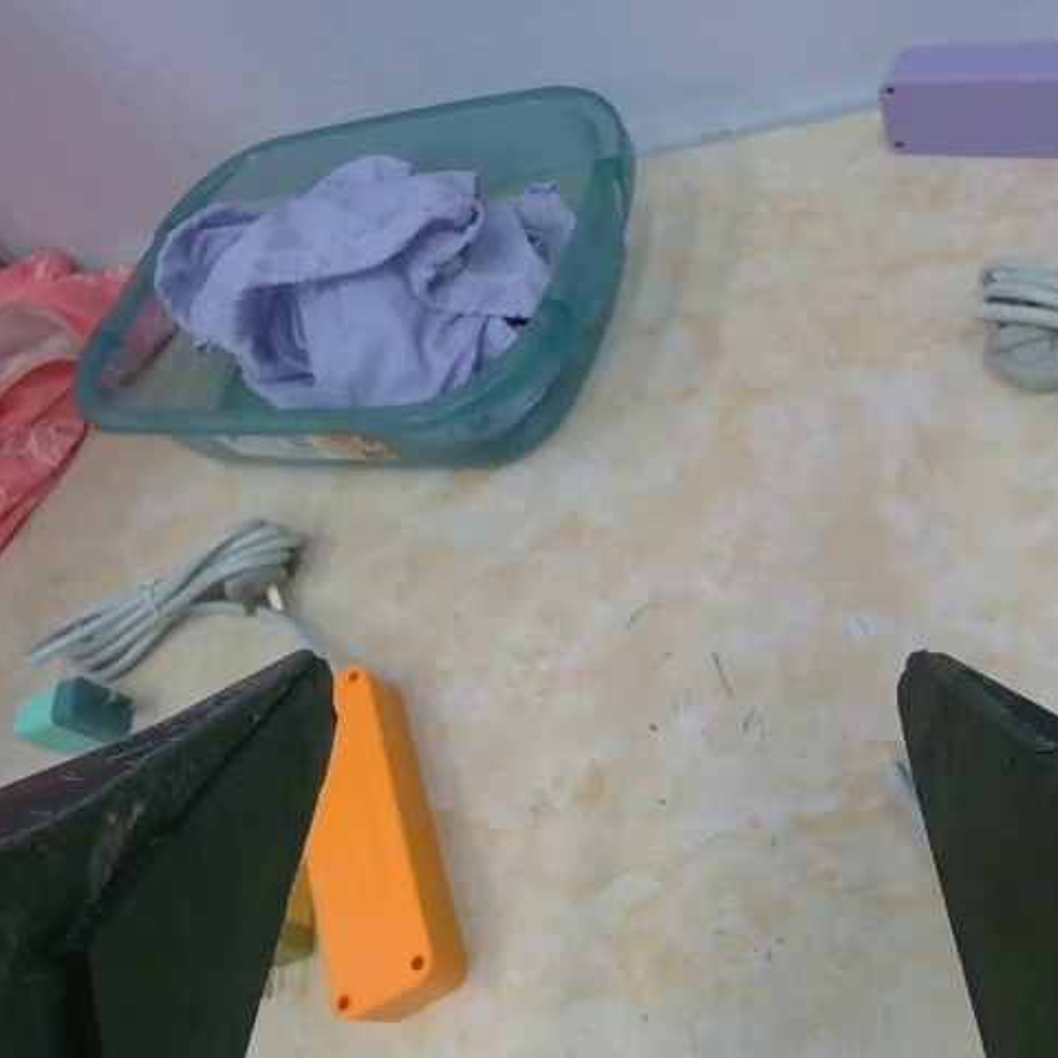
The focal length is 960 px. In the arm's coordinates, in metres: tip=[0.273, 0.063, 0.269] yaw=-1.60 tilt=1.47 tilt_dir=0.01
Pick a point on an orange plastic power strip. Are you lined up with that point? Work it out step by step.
Orange plastic power strip: pixel (391, 946)
Spot straight below the gripper: (887, 961)
Error right in the image ≈ -0.197 m
Error up in the image ≈ 0.012 m
Image right, in the arm's axes = (cos(yaw), sin(yaw)) = (cos(-1.60), sin(-1.60)) = (-0.029, -1.000)
Image up, in the arm's axes = (-sin(yaw), cos(yaw)) = (1.000, -0.029)
Move = error right × image right + error up × image up = -0.197 × (-0.029, -1.000) + 0.012 × (1.000, -0.029) = (0.018, 0.197) m
Target = tip + move = (0.273, 0.063) + (0.018, 0.197) = (0.291, 0.260) m
Distance to move = √(0.018² + 0.197²) = 0.198 m
Lined up (within 0.02 m)? 0.198 ≥ 0.02, so no
